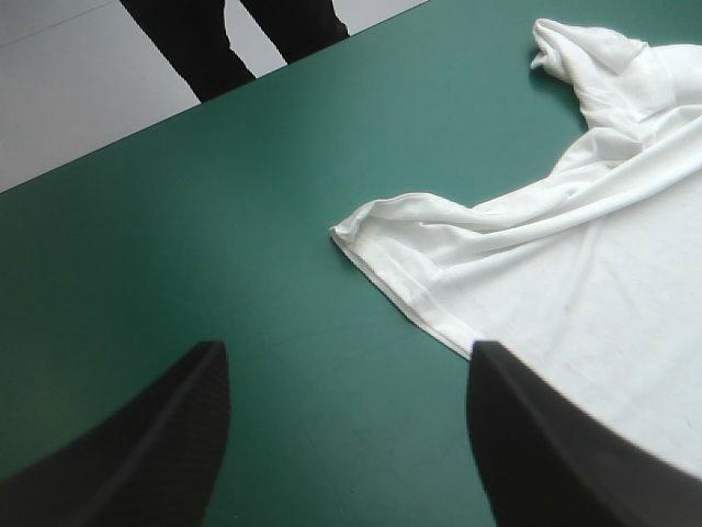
range to the spot at x=682, y=225	49.4 cm.
range to the spot at x=680, y=160	52.6 cm.
range to the spot at x=227, y=275	52.1 cm.
range to the spot at x=658, y=97	56.2 cm.
range to the spot at x=364, y=295	49.2 cm.
range to the spot at x=548, y=216	51.1 cm.
distance between the spot at x=548, y=216 and the spot at x=364, y=295	18.9 cm.
camera depth of the spot at x=303, y=171	57.5 cm.
